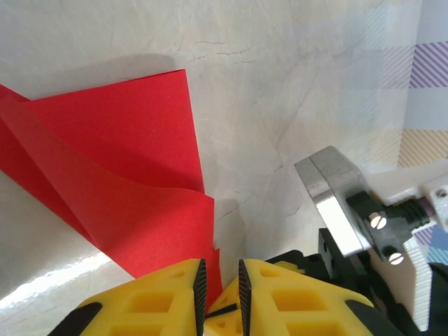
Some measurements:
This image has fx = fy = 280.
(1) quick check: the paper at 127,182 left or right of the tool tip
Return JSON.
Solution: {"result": "left"}
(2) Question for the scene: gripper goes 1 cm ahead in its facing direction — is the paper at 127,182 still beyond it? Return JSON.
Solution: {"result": true}
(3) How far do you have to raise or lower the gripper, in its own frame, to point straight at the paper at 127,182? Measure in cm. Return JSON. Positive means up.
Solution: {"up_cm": 2}
